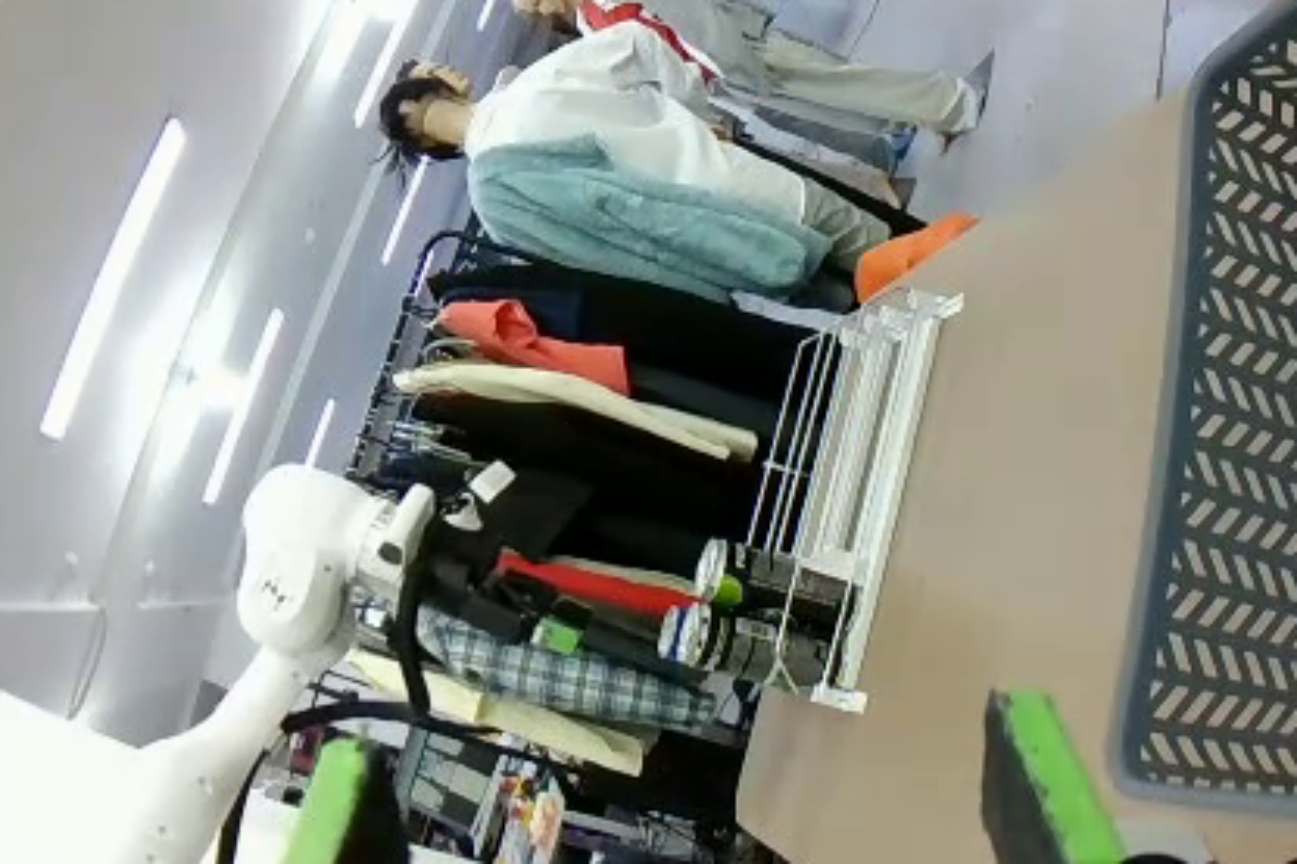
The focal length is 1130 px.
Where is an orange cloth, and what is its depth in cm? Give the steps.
Pixel: (503, 329)
Edges: (449, 305), (628, 386)
Apparent span = sqrt((628 - 449)**2 + (386 - 305)**2) = 196 px
Real span ~ 35.1 cm
Depth = focal length * real span / apparent span = 1130 * 35.1 / 196 = 202.4 cm
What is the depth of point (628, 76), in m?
2.346
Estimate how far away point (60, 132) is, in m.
2.472
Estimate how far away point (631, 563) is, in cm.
194.2
